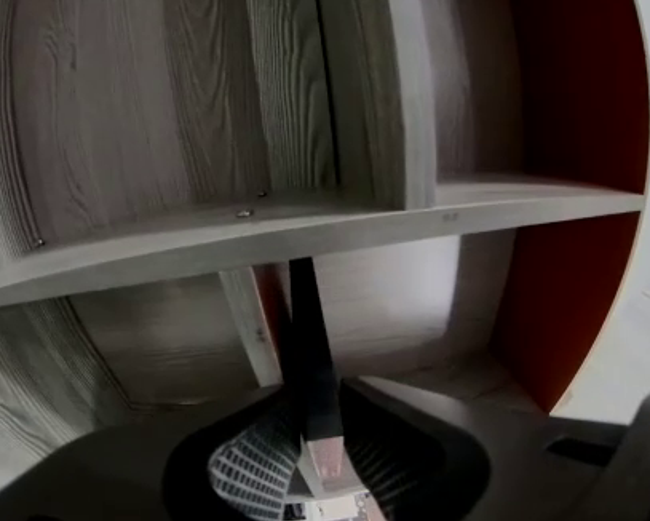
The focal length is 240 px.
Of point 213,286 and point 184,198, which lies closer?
point 184,198

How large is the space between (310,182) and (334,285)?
10.1cm

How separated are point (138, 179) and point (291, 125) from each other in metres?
0.139

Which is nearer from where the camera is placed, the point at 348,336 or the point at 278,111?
the point at 278,111

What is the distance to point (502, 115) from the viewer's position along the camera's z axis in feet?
0.606

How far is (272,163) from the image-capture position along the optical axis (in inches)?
6.97

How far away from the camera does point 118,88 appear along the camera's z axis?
0.439 feet

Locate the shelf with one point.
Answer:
[261, 229]

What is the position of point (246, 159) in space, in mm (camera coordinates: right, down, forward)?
(-60, -80, 173)

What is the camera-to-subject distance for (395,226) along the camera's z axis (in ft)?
0.283

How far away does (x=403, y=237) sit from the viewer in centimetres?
8.7

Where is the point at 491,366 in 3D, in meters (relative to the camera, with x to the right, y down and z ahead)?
(0.239, 0.149, 0.294)

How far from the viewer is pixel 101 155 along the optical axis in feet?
0.500

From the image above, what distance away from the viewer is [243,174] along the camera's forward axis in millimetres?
178

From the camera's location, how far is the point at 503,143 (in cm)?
19.5

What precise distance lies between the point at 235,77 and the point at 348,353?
29.1 cm

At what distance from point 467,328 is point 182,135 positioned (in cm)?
36.9
